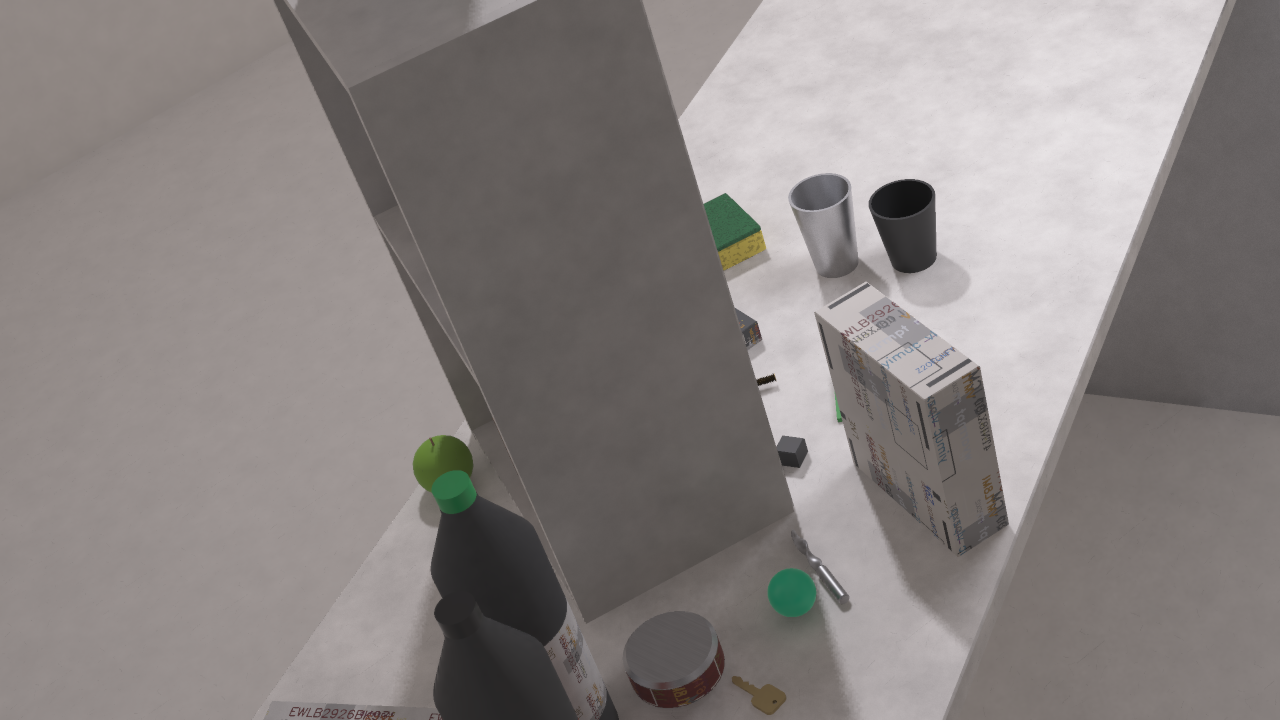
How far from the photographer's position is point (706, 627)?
4.713 ft

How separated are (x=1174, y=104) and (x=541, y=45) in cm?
95.7

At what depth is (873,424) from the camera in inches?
58.31

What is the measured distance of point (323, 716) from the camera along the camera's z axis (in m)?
1.472

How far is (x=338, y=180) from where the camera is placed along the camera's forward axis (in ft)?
13.651

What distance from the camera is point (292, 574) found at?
3.110 m

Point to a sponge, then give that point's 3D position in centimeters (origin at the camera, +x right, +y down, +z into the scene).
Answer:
(733, 231), at (10.5, -14.4, 186.2)

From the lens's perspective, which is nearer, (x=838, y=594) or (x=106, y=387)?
(x=838, y=594)

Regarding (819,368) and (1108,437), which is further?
(1108,437)

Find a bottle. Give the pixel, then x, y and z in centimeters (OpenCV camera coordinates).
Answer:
[513,585], at (-9.6, 17.1, 126.0)

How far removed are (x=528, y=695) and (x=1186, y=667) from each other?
5.133 ft

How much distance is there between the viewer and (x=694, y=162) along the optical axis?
2.051 metres

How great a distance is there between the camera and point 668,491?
1481 millimetres

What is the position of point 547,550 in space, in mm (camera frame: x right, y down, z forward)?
(-89, 183, 1591)

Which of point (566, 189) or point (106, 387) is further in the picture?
point (106, 387)

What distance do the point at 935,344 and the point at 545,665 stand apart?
1.453 feet

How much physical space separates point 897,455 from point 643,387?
0.241m

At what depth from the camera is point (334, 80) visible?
1.490m

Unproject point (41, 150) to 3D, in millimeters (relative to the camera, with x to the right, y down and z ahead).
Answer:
(-1647, -576, 4565)
